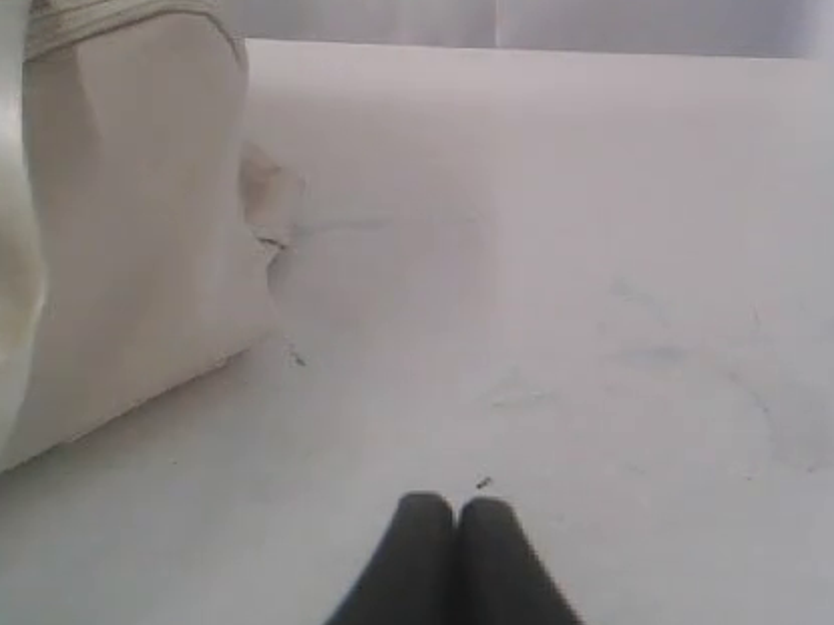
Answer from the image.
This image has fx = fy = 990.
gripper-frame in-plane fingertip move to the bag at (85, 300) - 115 millimetres left / 36 millimetres down
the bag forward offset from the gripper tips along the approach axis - 198 millimetres
